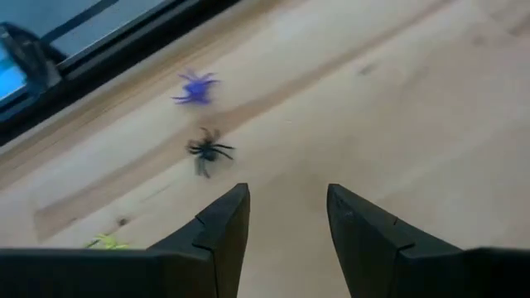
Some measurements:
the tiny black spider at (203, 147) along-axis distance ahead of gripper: 8.0cm
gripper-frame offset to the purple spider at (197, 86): 6.3cm to the left, 3.3cm up, 10.9cm forward
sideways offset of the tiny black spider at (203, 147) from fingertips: 5.5cm to the left
